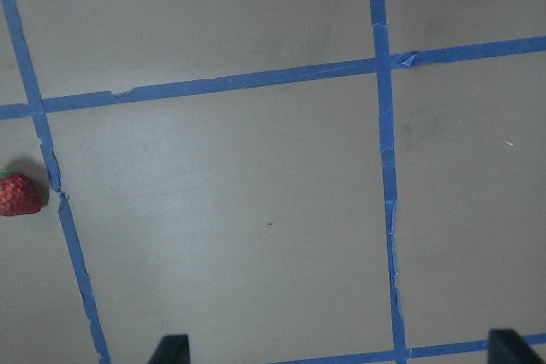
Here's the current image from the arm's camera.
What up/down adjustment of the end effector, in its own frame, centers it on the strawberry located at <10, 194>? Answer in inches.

0.9 inches up

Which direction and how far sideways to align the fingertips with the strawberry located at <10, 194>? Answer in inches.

8.2 inches to the left

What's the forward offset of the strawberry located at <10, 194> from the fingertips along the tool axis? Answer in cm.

roughly 16.9 centimetres

